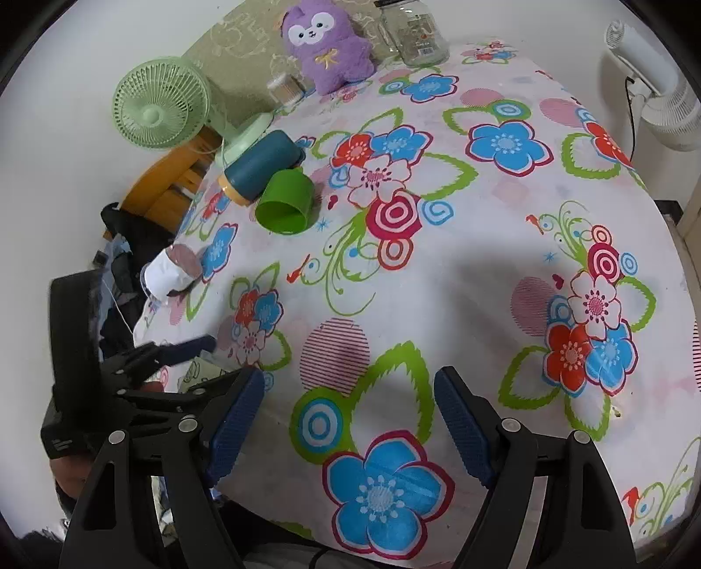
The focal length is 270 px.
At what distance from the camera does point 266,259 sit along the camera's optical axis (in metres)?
0.270

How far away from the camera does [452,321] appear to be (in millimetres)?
156

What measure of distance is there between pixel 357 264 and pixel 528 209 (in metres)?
0.139

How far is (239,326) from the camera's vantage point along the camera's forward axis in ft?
0.831

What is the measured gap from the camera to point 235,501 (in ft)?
0.582

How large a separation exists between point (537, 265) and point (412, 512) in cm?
16.9

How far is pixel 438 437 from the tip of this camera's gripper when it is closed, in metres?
0.066

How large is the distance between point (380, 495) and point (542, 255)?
0.598ft

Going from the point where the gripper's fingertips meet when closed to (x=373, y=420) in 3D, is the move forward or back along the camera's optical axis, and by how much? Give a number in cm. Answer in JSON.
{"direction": "forward", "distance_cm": 2.7}

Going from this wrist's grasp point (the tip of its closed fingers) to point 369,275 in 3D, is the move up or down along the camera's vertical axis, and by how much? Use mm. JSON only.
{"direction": "up", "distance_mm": 54}

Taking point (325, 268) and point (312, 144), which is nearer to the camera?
point (325, 268)

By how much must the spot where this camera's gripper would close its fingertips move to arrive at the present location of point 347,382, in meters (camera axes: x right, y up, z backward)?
(-0.002, -0.019, -0.046)

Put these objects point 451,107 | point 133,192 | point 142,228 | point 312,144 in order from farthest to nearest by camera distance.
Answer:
point 142,228
point 133,192
point 312,144
point 451,107

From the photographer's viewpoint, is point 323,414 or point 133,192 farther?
point 133,192

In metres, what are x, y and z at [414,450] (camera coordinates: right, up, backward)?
(0.039, -0.089, -0.137)

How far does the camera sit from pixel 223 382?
145mm

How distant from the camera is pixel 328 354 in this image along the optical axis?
19.1 cm

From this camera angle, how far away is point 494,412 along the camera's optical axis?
0.255 ft

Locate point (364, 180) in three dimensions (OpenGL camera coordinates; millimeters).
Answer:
(16, 116, -243)

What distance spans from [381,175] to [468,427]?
0.741 feet

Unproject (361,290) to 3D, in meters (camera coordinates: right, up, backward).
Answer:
(0.010, 0.006, -0.198)

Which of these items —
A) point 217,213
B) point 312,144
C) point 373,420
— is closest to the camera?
point 373,420

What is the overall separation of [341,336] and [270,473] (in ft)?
0.414

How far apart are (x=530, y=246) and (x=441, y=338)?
3.41 inches

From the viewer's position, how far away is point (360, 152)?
10.52 inches

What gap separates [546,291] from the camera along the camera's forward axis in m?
0.131
